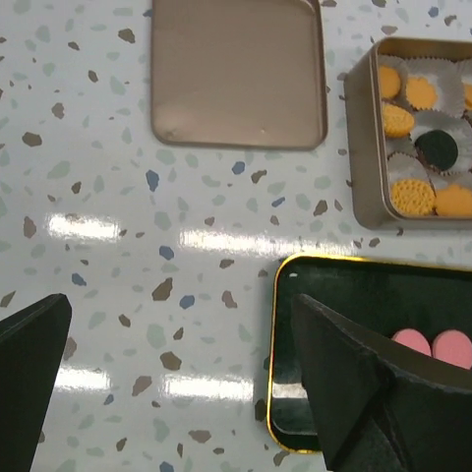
In the camera's view, which way, left or right, should the orange cookie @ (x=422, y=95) be pushed to move it away from the gripper?
Answer:
right
If grasping right here misses the orange cookie, was the gripper too far to the right or left in the camera view?
Answer:
left
